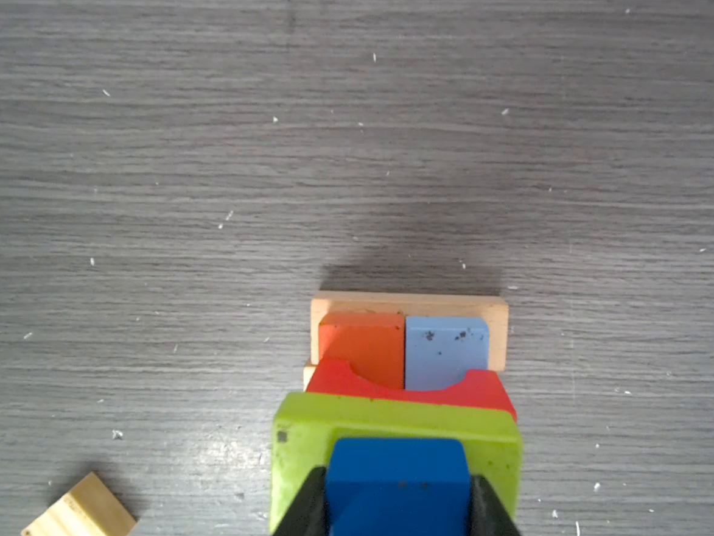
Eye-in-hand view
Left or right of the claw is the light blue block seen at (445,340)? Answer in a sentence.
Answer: Relative to the gripper, the light blue block seen at (445,340) is on the right.
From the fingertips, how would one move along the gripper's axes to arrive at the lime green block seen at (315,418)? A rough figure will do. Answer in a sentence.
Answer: I can touch the lime green block seen at (315,418) with my fingertips by moving 2 centimeters to the left, 1 centimeter up and 1 centimeter forward.
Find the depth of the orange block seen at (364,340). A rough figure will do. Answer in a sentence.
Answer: Looking through the camera, the orange block seen at (364,340) is about 14 centimeters away.
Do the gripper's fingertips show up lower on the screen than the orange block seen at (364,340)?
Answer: Yes.
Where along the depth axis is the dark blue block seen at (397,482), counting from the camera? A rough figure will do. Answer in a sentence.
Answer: The camera is separated from the dark blue block seen at (397,482) by 8 centimeters.
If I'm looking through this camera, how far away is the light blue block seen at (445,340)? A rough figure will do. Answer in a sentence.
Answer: The light blue block seen at (445,340) has a depth from the camera of 14 centimeters.
